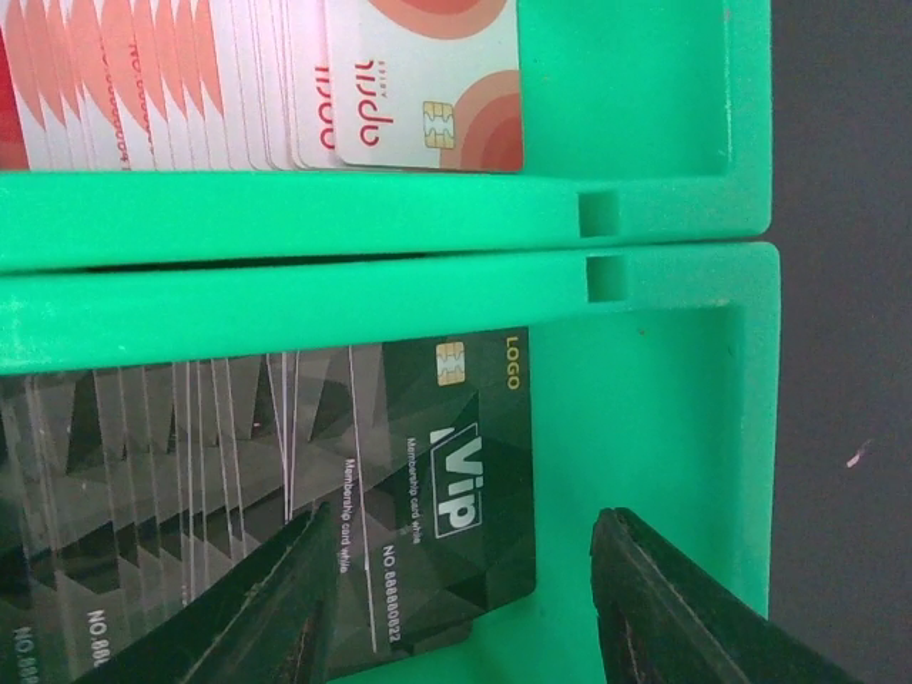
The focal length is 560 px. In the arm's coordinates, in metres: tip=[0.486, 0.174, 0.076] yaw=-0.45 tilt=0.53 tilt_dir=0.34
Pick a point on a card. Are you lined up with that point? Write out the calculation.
Card: at (425, 74)
Spot straight below the gripper: (387, 455)
Error right in the image ≈ 0.009 m
Error up in the image ≈ 0.094 m
Image right, in the arm's axes = (cos(yaw), sin(yaw)) = (cos(-0.45), sin(-0.45)) = (0.900, -0.435)
Image up, in the arm's axes = (-sin(yaw), cos(yaw)) = (0.435, 0.900)
Move = error right × image right + error up × image up = 0.009 × (0.900, -0.435) + 0.094 × (0.435, 0.900) = (0.049, 0.081) m
New position = tip + move = (0.486, 0.174) + (0.049, 0.081) = (0.535, 0.255) m
Length of the move = √(0.049² + 0.081²) = 0.095 m
Lined up (within 0.02 m)? 0.095 ≥ 0.02, so no
